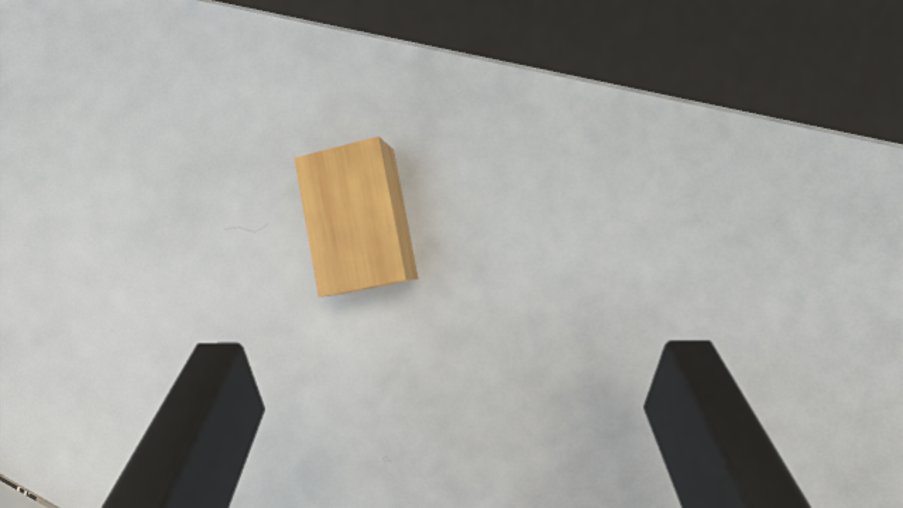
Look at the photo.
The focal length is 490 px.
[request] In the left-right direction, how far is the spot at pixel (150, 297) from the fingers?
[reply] left: 10.9 centimetres
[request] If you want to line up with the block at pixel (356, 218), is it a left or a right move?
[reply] left
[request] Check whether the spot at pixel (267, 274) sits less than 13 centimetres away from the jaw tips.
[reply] yes
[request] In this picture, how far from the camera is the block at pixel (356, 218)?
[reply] about 14.7 centimetres
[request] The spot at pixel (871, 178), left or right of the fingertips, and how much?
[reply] right: 11.8 centimetres
